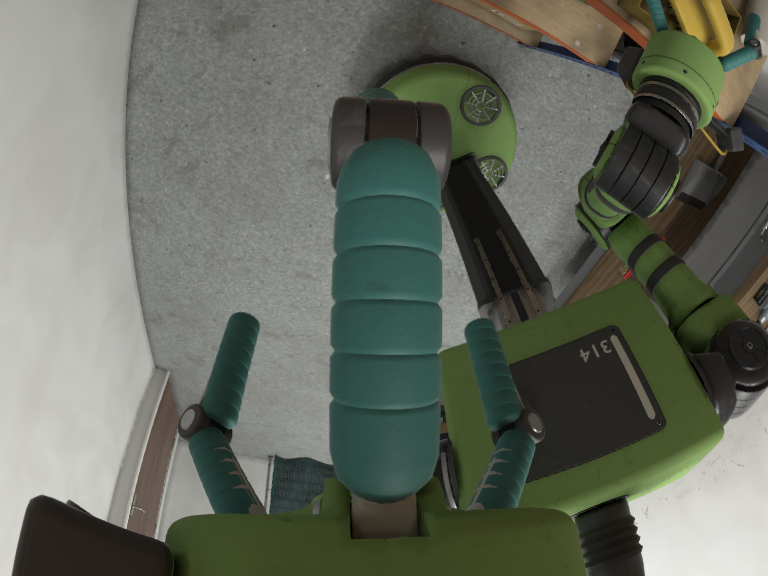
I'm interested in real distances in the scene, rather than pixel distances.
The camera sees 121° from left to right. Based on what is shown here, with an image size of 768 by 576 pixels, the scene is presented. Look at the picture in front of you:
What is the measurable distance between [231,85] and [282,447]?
10.089 feet

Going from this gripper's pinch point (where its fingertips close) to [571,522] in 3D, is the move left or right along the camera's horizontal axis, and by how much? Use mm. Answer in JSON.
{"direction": "right", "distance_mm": 37}

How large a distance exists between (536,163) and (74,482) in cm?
254.6

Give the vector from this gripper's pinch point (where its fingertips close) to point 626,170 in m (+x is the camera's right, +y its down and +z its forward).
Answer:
(0.190, -0.082, 0.090)

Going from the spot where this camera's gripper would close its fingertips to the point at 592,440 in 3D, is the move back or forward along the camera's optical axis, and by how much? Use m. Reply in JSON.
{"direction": "forward", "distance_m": 0.146}

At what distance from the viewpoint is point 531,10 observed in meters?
0.589

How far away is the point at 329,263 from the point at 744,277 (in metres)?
1.710

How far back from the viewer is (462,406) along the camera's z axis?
1.212ft

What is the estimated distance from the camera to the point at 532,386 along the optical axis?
1.133 feet

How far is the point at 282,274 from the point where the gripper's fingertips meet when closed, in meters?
1.682

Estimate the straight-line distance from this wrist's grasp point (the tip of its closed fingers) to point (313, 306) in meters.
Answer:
1.804

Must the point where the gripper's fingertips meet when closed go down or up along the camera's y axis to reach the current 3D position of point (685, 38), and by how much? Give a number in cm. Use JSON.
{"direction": "up", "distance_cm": 20.1}

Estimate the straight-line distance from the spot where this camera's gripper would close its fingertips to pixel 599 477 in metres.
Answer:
0.290

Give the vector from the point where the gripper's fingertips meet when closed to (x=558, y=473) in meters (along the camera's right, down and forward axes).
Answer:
(0.165, 0.175, 0.143)

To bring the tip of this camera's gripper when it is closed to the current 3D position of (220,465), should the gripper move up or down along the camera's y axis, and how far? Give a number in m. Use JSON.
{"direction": "down", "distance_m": 0.058}

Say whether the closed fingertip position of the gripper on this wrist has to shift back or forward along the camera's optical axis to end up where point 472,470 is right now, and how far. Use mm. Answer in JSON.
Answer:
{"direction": "forward", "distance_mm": 184}

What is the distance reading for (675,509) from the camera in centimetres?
112.7

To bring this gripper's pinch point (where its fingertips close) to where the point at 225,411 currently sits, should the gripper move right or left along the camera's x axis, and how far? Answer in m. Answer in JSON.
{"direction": "left", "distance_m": 0.047}

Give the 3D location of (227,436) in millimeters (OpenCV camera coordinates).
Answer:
(-55, 52, 111)

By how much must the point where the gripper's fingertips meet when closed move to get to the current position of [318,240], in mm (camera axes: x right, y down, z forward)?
(-290, -209, 1485)
